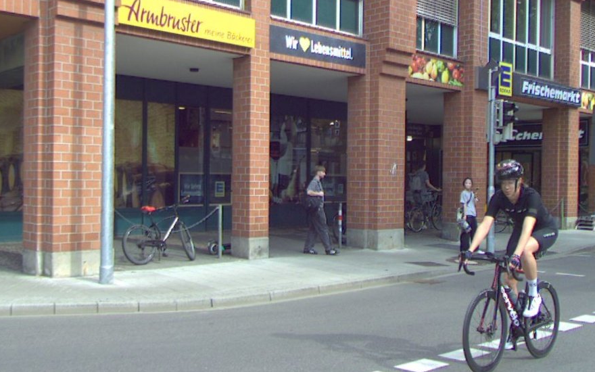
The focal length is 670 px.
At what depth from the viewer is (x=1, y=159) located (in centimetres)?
1266

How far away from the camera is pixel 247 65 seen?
484 inches

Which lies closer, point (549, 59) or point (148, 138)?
point (148, 138)

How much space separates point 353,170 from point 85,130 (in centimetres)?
694

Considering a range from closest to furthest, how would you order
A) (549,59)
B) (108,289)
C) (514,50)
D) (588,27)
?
1. (108,289)
2. (514,50)
3. (549,59)
4. (588,27)

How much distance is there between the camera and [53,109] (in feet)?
30.1

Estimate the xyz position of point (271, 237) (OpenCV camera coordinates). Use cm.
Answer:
(-64, 115, 1558)

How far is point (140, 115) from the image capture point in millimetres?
15033

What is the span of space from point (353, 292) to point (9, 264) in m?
5.41

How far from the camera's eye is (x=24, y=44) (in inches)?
378

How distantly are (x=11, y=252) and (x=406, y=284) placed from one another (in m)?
6.79

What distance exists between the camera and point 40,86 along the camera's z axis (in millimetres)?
9220

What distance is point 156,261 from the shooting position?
11371 mm

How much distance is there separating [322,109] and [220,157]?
12.8ft

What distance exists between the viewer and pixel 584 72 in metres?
22.1

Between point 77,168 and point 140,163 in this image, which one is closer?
point 77,168

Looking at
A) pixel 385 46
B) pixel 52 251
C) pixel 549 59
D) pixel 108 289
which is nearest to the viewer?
pixel 108 289

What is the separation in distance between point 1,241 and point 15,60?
4045 millimetres

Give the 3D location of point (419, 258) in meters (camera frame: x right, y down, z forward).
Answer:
(2.32, 1.35, 13.46)

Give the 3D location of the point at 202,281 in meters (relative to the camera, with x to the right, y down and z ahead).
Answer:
(-1.38, 1.32, 9.61)

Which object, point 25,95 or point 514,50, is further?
point 514,50

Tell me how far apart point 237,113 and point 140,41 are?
2347 millimetres

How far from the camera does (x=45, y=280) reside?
29.2ft
